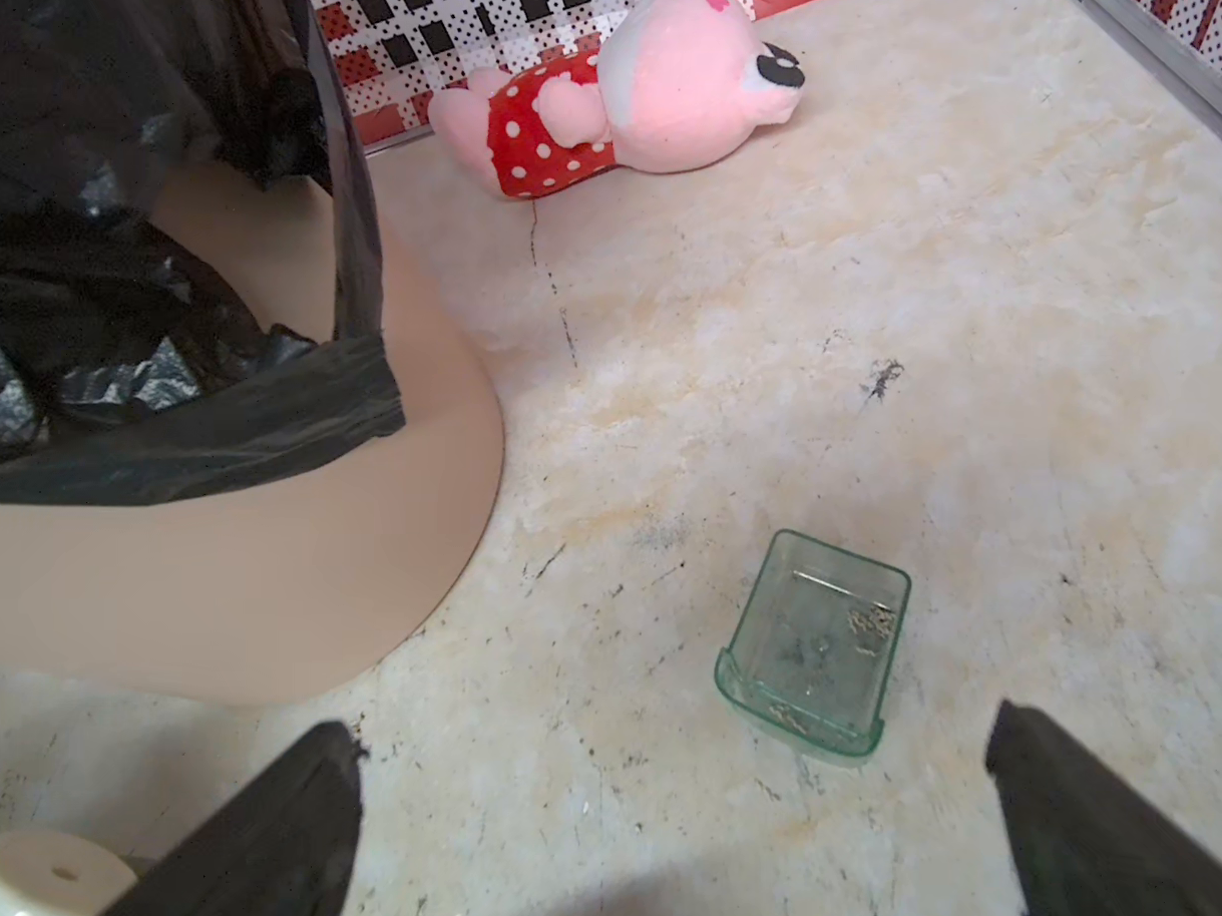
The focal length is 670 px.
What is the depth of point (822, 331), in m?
0.339
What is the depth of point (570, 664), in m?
0.278
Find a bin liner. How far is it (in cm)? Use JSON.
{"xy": [4, 3], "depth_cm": 11.0}
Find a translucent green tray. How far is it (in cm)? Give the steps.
Position in the image: (806, 658)
Edges: (742, 617), (890, 670)
Apparent size = √((890 - 742)² + (670 - 617)²) = 157 px
True size ≈ 5.8 cm
Distance = focal length × true size / apparent size = 670 × 5.8 / 157 = 24.8 cm
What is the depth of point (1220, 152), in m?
0.343
